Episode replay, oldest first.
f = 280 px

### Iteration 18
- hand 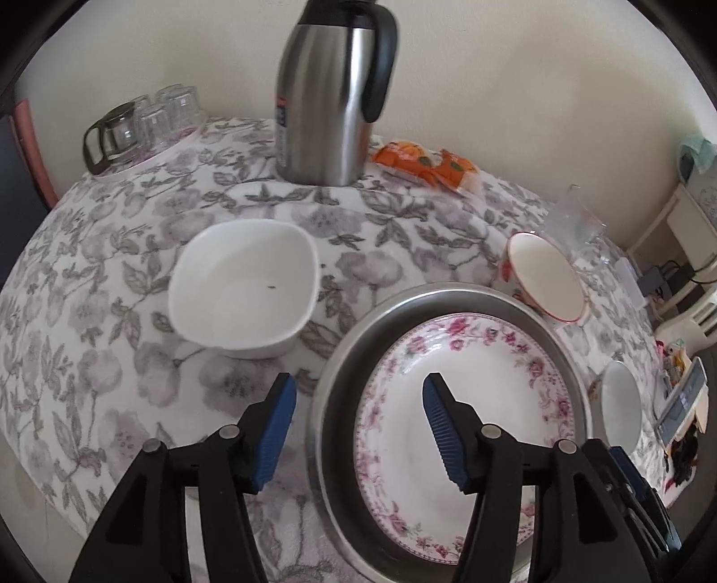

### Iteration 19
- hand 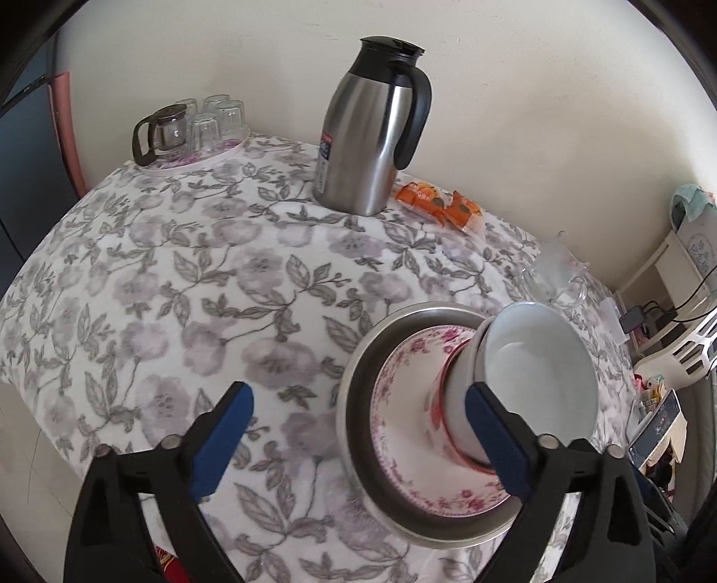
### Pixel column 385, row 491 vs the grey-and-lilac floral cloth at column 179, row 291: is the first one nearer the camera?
Yes.

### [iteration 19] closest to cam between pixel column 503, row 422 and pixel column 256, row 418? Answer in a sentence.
Of the two, pixel column 503, row 422 and pixel column 256, row 418, the one nearest the camera is pixel column 503, row 422.

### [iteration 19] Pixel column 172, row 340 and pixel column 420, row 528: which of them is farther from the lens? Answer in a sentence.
In terms of distance to the camera, between pixel column 172, row 340 and pixel column 420, row 528 the larger belongs to pixel column 172, row 340.

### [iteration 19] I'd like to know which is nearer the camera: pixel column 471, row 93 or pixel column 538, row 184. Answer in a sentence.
Looking at pixel column 471, row 93 and pixel column 538, row 184, what sits nearer the lens is pixel column 471, row 93.

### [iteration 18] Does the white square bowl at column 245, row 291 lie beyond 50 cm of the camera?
No.

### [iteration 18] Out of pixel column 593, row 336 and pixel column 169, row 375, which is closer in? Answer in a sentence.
The nearer to the camera, of pixel column 593, row 336 and pixel column 169, row 375, is pixel column 169, row 375.

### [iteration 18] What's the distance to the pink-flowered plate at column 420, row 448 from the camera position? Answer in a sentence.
The pink-flowered plate at column 420, row 448 has a depth from the camera of 17.0 cm.

